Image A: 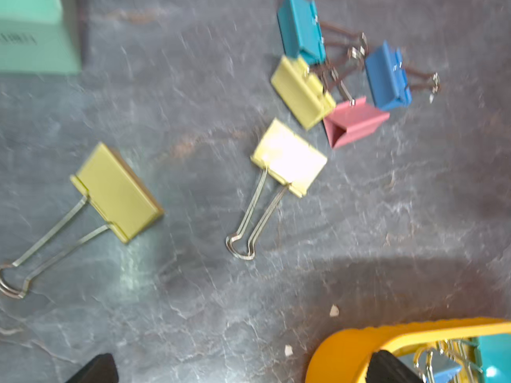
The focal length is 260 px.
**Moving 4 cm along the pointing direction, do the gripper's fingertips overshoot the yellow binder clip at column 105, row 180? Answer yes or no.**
No.

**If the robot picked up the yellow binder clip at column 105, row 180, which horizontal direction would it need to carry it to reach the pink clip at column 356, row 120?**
right

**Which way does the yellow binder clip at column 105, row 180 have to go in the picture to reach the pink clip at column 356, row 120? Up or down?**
up

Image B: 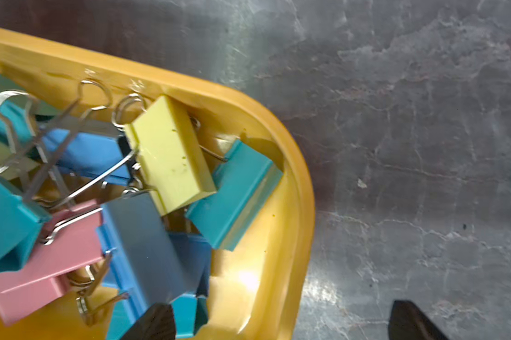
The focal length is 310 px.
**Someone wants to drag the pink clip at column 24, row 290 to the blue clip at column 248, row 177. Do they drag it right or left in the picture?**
right

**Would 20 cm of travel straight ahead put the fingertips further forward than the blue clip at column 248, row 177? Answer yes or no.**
Yes.

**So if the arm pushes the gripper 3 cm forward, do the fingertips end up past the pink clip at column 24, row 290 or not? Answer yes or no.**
No.

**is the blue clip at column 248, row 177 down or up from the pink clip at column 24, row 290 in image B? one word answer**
up

